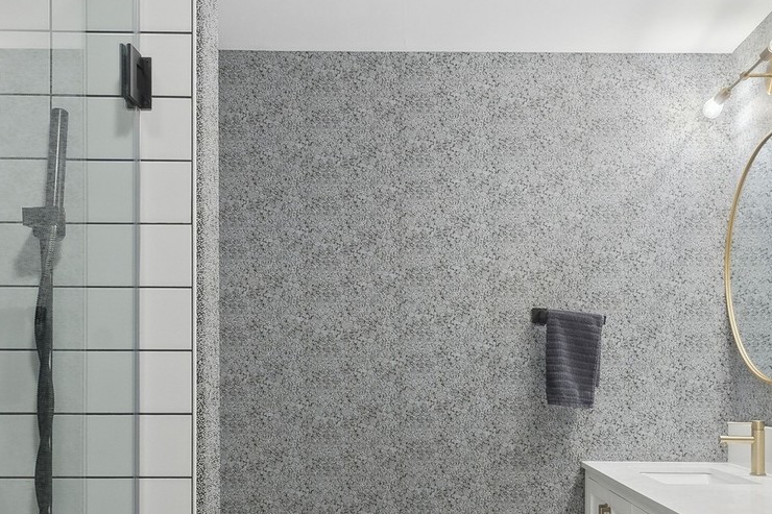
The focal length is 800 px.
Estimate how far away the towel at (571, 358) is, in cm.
290.0
